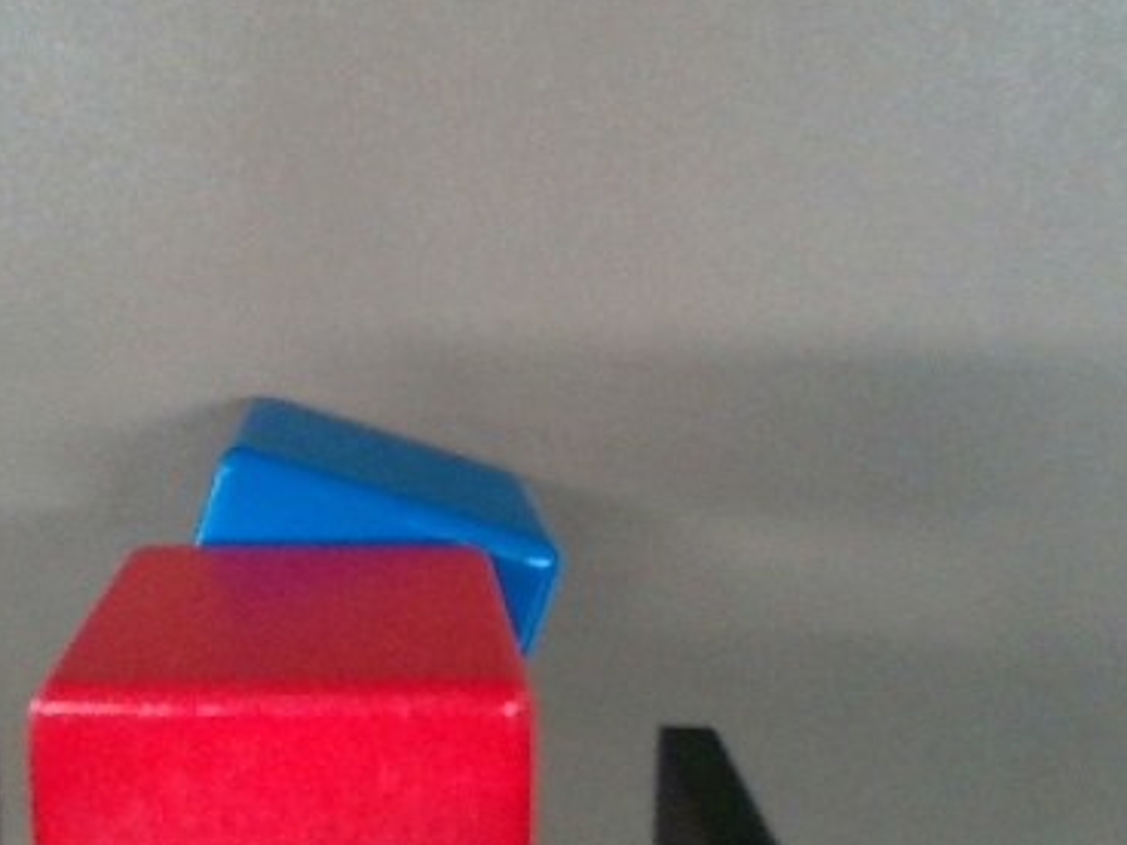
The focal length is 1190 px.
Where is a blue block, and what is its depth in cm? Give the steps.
Position in the image: (381, 491)
Endpoints: (219, 465), (555, 570)
Span in pixels = √((555 − 219)² + (570 − 465)²) = 352 px
Actual span ≈ 5.0 cm
Distance from the camera = focal length × actual span ÷ span in pixels = 1190 × 5.0 ÷ 352 = 16.9 cm
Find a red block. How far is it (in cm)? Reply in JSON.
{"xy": [289, 754], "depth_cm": 12.0}
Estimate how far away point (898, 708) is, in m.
0.22
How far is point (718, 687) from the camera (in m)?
0.22
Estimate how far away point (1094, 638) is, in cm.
21.9
